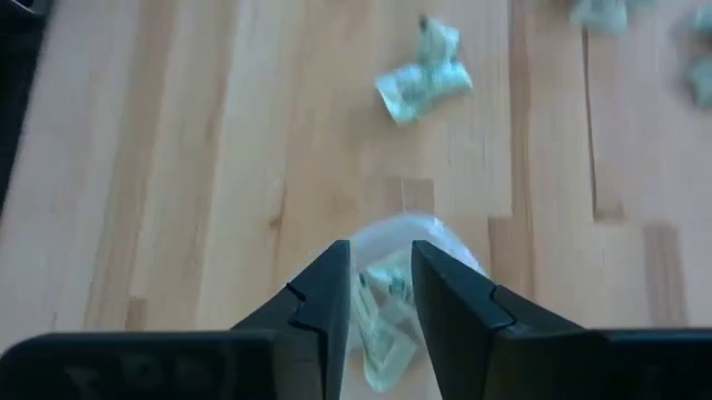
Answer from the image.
(1) How much distance separates the camera from the sachet at pixel (384, 323)?
Solution: 18.8cm
(2) How much distance separates the camera from pixel (617, 256)?
Solution: 19.3cm
(3) How much distance separates the camera from pixel (389, 341)?
Solution: 18.8cm
